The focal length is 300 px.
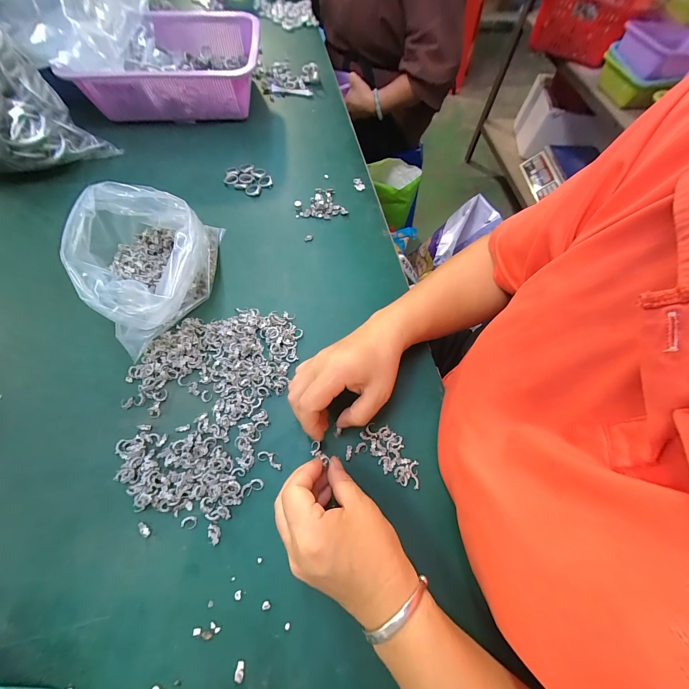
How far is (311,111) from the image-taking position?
1.711ft

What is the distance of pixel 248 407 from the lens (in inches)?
12.19

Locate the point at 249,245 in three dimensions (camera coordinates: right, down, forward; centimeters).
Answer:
(-13.5, -14.0, 41.9)

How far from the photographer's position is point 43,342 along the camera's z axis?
1.098 feet

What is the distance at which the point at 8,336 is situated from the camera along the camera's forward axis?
0.342m

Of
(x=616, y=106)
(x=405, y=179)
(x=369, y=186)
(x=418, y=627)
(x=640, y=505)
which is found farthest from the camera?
(x=616, y=106)

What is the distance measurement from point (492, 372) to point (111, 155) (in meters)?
0.647

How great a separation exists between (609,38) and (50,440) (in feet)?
4.731

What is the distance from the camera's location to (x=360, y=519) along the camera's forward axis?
0.688ft

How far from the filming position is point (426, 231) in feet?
4.370

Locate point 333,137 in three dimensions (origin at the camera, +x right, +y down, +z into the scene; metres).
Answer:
(-0.018, -0.347, 0.497)

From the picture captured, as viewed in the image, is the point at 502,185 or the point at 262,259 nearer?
the point at 262,259

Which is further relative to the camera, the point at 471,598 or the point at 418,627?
the point at 471,598

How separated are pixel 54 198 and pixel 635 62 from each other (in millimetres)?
1277

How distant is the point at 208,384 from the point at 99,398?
0.111m

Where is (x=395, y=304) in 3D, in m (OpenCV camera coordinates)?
(0.054, -0.043, 0.316)

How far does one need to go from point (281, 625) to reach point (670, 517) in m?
0.267

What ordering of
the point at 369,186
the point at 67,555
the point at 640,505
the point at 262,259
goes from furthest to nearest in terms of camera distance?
the point at 369,186, the point at 262,259, the point at 67,555, the point at 640,505

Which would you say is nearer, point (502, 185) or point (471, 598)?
point (471, 598)

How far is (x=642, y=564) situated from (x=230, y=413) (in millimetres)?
304

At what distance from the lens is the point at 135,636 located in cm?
23.1

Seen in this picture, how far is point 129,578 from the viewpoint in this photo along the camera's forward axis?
0.810 ft

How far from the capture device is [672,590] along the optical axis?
0.373ft
